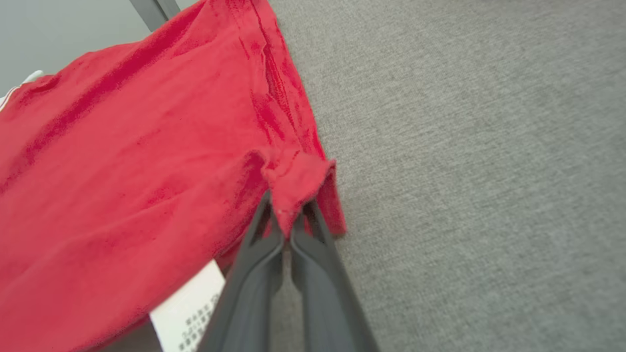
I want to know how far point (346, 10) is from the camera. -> 22.7 centimetres
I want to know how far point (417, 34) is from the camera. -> 19.0 centimetres
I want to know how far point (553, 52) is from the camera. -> 15.8 centimetres
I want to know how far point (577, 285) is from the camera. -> 10.7 centimetres
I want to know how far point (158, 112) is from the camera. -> 19.9 centimetres
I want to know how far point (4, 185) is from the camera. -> 19.8 centimetres
